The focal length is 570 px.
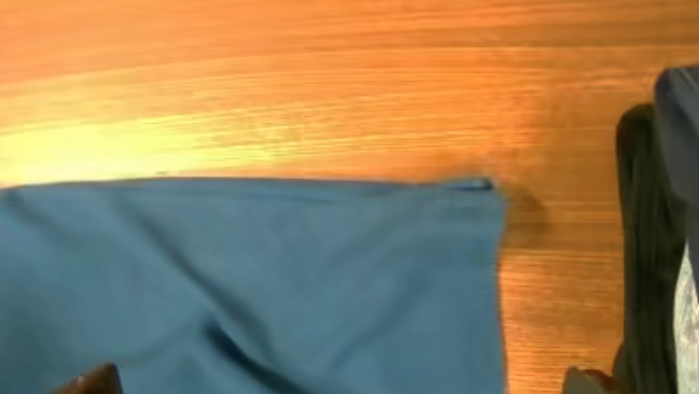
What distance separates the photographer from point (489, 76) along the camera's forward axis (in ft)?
1.128

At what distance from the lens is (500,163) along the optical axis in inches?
13.00

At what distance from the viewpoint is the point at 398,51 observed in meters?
0.364

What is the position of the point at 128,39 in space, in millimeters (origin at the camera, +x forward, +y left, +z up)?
(427, 167, 119)

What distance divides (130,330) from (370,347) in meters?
0.160

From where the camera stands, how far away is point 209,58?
15.86 inches

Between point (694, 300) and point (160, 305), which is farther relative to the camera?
point (160, 305)

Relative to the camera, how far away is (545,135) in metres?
0.327

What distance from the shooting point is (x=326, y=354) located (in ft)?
1.090

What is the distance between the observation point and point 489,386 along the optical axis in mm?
304

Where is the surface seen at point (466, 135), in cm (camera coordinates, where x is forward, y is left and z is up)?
(34.0, -7.1, 3.7)

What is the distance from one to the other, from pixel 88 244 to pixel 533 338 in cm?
29.7

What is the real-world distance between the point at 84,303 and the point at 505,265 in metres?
0.276

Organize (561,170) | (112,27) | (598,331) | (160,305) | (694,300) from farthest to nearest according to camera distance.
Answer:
1. (112,27)
2. (160,305)
3. (561,170)
4. (598,331)
5. (694,300)

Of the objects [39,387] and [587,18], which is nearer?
[587,18]

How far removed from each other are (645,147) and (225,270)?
0.254m

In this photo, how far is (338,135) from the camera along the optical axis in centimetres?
36.2

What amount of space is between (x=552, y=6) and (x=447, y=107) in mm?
90

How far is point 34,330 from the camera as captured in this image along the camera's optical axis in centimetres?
39.1

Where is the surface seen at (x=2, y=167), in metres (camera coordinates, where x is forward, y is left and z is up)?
(0.433, 0.264, 0.023)

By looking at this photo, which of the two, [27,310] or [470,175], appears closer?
[470,175]

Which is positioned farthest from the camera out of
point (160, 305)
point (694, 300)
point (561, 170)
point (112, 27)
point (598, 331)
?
point (112, 27)

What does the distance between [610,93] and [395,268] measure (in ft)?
0.524
